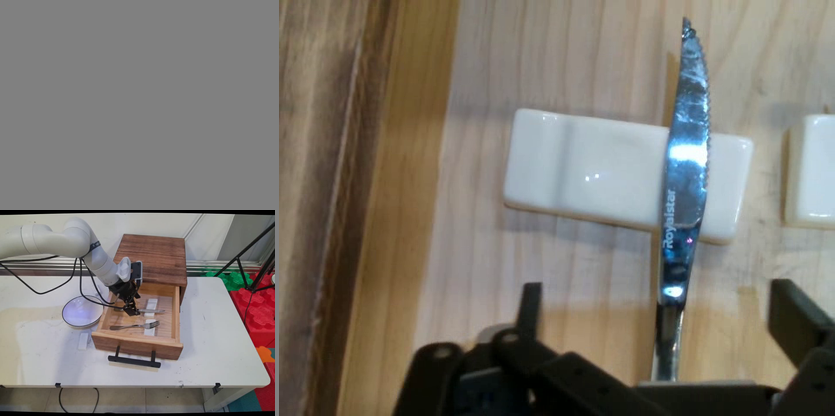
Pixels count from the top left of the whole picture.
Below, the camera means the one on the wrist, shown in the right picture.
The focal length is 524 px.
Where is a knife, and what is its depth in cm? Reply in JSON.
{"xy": [686, 164], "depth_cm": 21.9}
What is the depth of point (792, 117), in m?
0.233
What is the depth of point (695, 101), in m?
0.229
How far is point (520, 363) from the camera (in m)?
0.118
